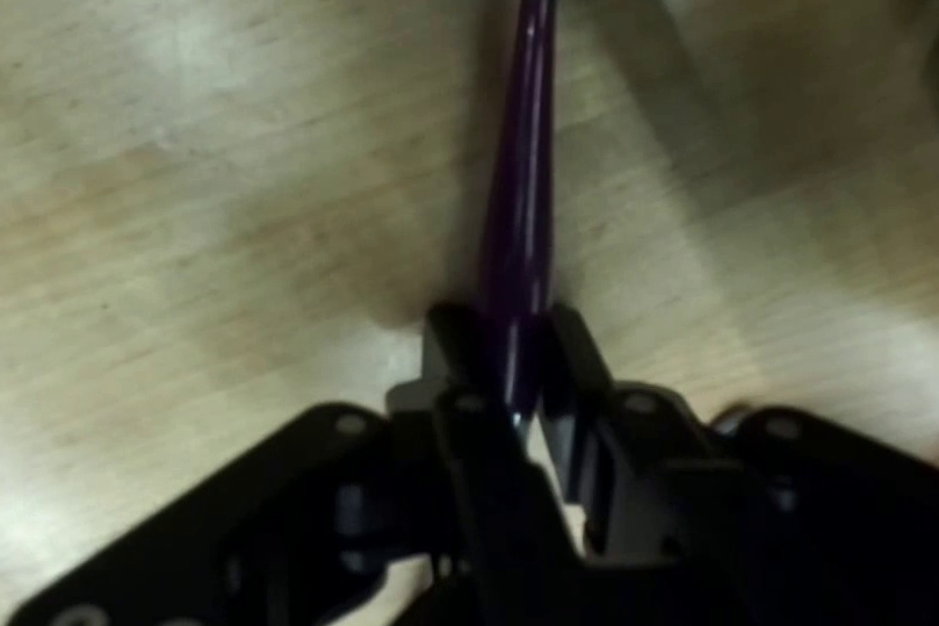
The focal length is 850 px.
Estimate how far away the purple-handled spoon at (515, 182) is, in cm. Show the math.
True size ~ 1.0 cm
Opposite edges: (492, 181), (551, 184)
Size in the image = sqrt((551 - 492)**2 + (184 - 181)**2) = 59 px
Distance = focal length * true size / size in the image = 850 * 1.0 / 59 = 14.4 cm
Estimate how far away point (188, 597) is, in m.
0.088
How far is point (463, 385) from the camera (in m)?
0.140
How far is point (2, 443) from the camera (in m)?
0.178
